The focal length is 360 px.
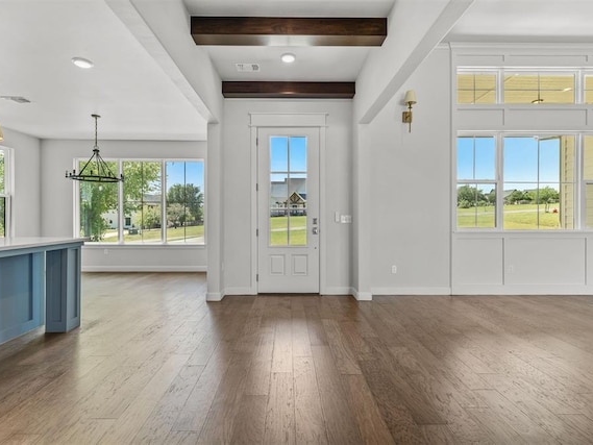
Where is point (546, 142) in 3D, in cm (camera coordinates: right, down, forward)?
(368, -118, 537)

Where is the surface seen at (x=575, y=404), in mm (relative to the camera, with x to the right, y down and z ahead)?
(1662, 1087, 2176)

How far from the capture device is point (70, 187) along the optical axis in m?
7.71

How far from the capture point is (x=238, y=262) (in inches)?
206

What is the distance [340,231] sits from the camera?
5272 millimetres

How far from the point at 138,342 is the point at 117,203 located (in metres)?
5.51

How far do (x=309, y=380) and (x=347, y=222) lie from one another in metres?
3.08

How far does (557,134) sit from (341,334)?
4.53 meters

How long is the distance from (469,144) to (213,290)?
4.22 metres

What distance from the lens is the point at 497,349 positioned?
10.1 feet

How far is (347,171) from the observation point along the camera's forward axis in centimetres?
528

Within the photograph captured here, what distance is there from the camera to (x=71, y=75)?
4391 millimetres

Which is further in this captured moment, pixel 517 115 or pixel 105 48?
pixel 517 115

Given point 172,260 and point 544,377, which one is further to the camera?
point 172,260

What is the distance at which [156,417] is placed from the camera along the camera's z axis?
1980 millimetres

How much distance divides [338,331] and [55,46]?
4.08 meters

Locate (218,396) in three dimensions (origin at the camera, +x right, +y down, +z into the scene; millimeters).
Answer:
(-488, 1082, 2213)

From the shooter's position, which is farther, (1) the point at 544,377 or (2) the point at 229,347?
(2) the point at 229,347

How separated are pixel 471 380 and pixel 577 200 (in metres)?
4.35

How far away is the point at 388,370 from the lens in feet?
8.59

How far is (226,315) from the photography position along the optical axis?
4117mm

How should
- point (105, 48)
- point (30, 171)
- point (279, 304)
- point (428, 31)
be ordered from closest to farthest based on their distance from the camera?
1. point (428, 31)
2. point (105, 48)
3. point (279, 304)
4. point (30, 171)

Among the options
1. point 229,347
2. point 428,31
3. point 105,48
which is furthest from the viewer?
point 105,48
